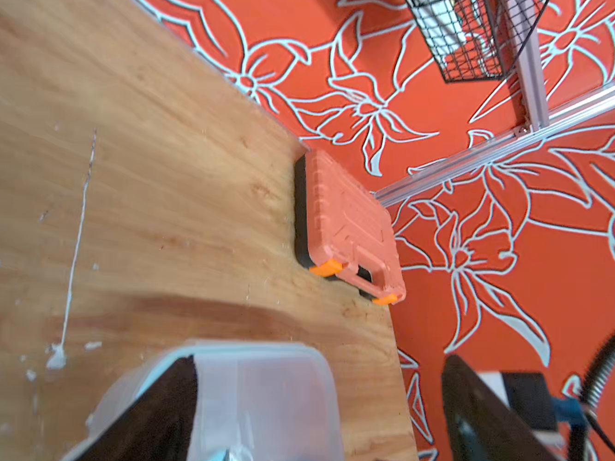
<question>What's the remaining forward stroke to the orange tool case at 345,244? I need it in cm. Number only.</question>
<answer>31.9</answer>
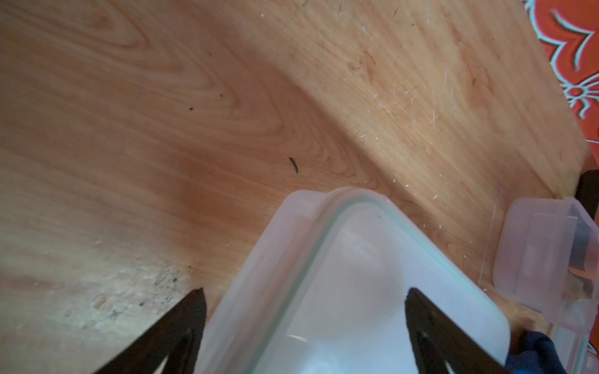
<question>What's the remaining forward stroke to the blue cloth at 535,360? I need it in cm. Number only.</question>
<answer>9.2</answer>
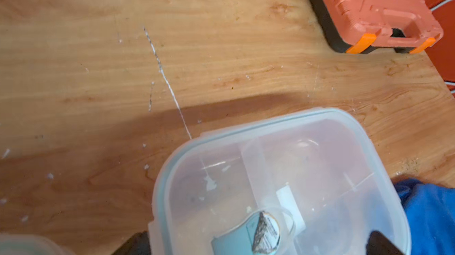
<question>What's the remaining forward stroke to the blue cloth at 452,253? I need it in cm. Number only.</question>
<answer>9.9</answer>
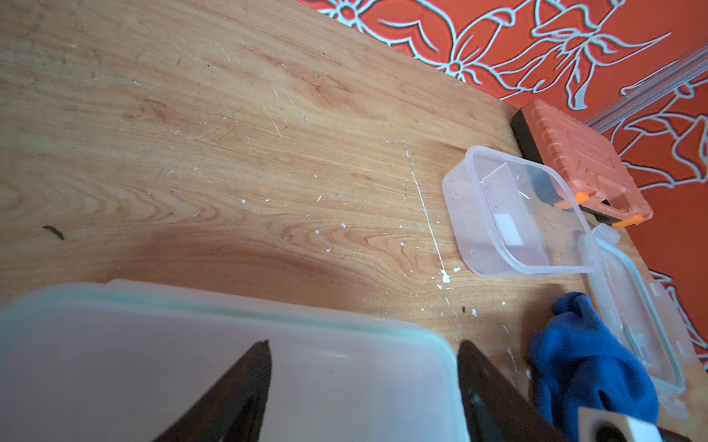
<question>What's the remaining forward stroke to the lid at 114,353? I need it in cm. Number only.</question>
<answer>2.5</answer>
